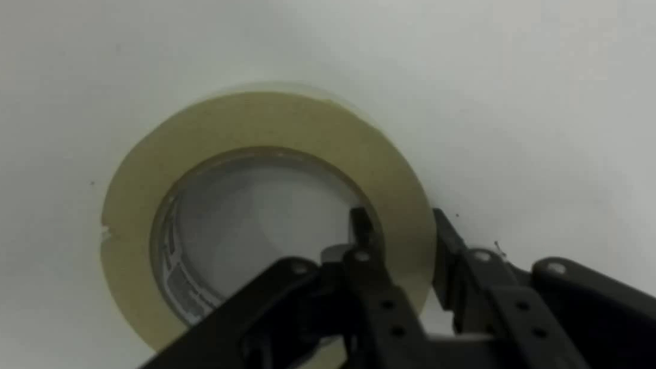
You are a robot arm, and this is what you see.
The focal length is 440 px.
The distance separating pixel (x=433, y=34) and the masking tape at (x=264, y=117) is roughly 6.5 centimeters.
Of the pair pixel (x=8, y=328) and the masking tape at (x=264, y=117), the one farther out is pixel (x=8, y=328).
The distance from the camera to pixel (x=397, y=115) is 16.0 centimeters.
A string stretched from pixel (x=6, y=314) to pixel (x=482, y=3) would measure 22.6 centimeters.
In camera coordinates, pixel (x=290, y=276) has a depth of 11.5 centimeters.
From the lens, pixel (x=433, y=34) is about 15.0 centimeters away.
